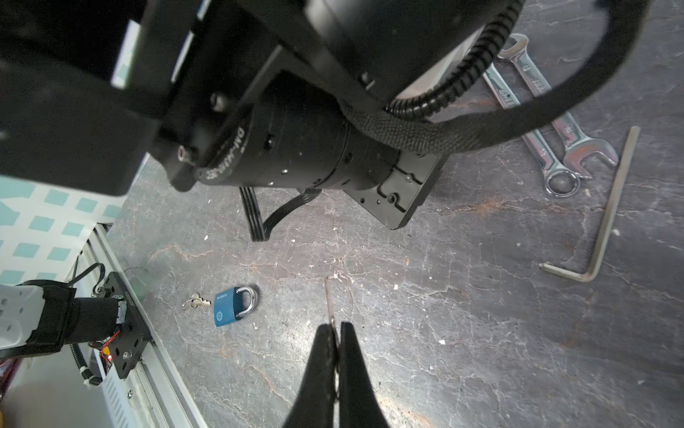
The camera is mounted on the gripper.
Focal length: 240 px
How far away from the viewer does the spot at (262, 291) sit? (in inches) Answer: approx. 11.6 in
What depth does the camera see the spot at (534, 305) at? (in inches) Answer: approx. 6.9 in
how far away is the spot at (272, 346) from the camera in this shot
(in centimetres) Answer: approx. 26.5 cm
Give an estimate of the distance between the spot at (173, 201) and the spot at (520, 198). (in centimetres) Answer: approx. 53.1 cm
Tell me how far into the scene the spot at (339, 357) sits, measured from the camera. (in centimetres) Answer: approx. 7.9 cm
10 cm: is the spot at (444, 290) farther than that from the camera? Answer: yes
